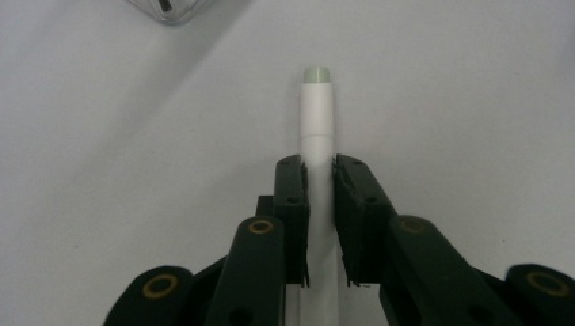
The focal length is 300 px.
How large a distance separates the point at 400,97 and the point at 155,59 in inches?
4.13

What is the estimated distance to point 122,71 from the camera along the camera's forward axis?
0.12 meters

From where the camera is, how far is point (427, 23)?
12.9cm

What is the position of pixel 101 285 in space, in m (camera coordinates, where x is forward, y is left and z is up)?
(0.106, 0.068, -0.045)

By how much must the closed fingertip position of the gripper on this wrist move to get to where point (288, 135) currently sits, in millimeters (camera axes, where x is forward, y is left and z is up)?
(5, 9, 19)

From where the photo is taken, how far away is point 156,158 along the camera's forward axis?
11.6cm

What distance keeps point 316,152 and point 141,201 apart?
0.234 ft

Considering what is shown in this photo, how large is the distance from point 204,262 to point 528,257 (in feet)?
0.39

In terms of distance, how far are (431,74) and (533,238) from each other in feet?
0.24

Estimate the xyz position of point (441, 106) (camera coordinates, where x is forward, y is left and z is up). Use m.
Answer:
(0.121, -0.063, 0.023)

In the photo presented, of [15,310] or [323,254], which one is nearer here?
[323,254]

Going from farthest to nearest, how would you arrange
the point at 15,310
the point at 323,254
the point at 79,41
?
the point at 79,41
the point at 15,310
the point at 323,254

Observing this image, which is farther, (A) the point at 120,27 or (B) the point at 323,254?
(A) the point at 120,27

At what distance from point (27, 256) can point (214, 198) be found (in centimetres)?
7.2

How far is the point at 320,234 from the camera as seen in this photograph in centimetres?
8.2

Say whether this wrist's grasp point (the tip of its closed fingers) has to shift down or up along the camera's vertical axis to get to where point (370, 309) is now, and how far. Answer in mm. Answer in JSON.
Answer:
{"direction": "down", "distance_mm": 44}

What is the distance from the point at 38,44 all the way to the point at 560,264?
22.7cm

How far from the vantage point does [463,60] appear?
12.5 cm

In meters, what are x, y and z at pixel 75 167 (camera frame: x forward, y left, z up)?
(0.115, 0.084, -0.002)

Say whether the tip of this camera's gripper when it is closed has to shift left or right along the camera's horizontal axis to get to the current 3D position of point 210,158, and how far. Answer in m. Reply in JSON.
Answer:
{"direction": "left", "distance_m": 0.040}

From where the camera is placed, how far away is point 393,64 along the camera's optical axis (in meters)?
0.12

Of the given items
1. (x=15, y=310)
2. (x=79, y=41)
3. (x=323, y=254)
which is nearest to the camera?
(x=323, y=254)

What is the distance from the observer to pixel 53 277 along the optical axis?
107 mm

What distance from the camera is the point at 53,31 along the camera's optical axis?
128 mm

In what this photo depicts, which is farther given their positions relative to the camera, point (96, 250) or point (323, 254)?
point (96, 250)

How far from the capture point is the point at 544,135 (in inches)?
4.65

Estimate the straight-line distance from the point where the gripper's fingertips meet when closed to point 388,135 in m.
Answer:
0.04
